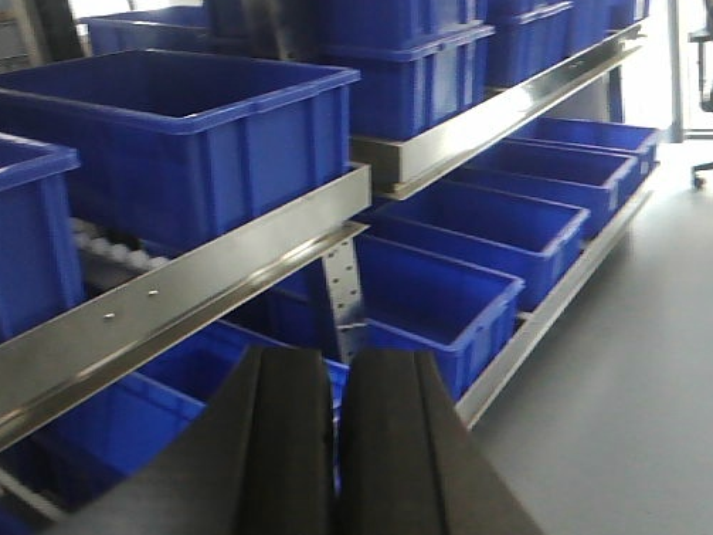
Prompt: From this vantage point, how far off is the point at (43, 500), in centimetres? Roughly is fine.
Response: 118 centimetres

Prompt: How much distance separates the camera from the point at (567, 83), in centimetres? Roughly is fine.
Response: 187 centimetres

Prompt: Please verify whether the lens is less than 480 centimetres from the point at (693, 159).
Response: yes

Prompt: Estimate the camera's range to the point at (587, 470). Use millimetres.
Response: 1527 millimetres

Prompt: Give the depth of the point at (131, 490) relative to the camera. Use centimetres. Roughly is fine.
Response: 8 centimetres

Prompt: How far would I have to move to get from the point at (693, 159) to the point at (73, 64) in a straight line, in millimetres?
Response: 3188 millimetres

